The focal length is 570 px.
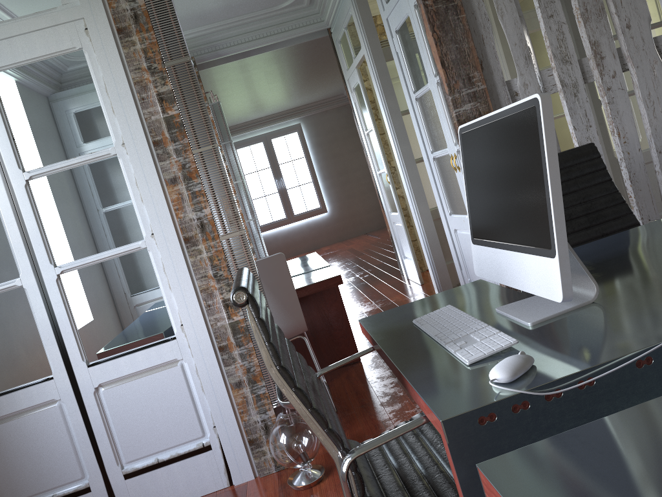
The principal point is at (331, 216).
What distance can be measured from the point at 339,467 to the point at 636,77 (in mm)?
2422

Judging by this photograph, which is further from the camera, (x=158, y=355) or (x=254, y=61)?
(x=254, y=61)

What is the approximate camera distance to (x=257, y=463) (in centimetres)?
259

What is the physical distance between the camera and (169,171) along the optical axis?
8.29 ft

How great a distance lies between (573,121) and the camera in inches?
106

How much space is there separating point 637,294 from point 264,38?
5.23 metres

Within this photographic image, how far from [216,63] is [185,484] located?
15.2ft

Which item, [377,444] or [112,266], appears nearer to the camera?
[377,444]

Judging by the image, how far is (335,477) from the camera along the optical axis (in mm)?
2386

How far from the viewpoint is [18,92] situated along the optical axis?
8.16ft

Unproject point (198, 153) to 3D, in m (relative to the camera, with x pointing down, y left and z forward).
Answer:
(-0.28, 0.59, 2.52)

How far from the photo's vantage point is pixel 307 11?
5901 mm

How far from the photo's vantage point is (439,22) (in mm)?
2558

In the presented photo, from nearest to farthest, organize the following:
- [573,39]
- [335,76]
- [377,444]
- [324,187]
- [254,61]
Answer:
[377,444]
[573,39]
[254,61]
[335,76]
[324,187]

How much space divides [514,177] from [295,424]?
154 cm

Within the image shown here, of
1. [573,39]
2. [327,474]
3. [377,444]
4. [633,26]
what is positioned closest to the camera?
[377,444]

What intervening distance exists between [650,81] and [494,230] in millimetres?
1838

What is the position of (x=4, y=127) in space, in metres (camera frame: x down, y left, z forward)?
(-0.38, 1.41, 2.47)

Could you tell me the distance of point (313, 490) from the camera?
92.3 inches

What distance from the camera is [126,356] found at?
8.33 ft

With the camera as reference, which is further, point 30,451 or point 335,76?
point 335,76

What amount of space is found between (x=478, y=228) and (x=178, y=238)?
1485 millimetres

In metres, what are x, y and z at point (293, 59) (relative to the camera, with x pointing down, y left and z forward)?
(-2.16, 0.52, 7.90)
